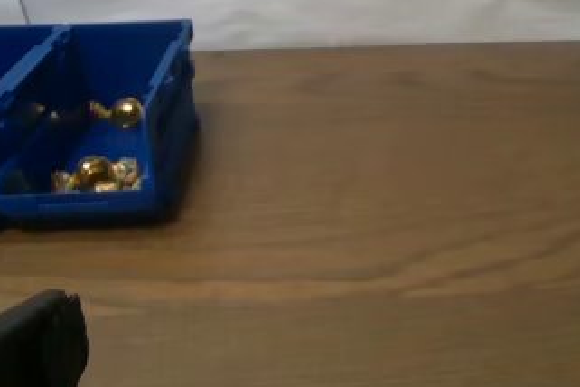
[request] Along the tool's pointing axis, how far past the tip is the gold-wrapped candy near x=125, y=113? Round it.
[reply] 34 centimeters
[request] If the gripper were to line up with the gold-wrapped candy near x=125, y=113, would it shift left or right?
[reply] left
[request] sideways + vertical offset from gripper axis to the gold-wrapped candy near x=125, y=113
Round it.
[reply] left 20 centimeters, down 15 centimeters
